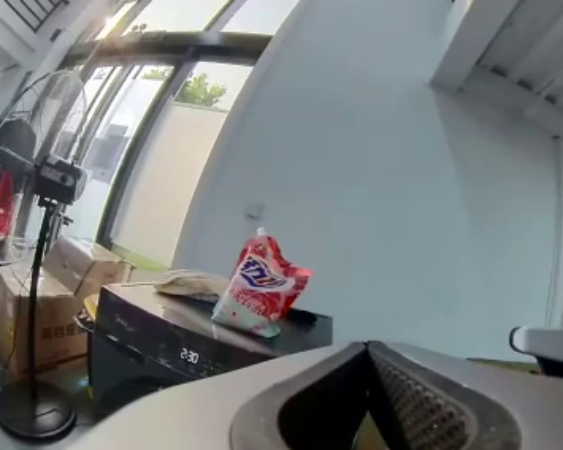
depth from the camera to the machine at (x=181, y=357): 19.2 inches.
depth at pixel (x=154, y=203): 73.9 inches.
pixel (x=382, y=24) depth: 54.8 inches.
